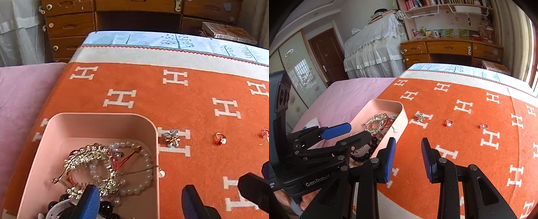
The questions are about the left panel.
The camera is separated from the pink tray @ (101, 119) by 9.4 in.
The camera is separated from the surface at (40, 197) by 7.4 in.
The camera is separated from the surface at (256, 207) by 7.3 in.
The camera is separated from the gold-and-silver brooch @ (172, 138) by 10.0 in.
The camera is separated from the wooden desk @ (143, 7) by 41.1 in.
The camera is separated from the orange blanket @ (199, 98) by 12.7 in.
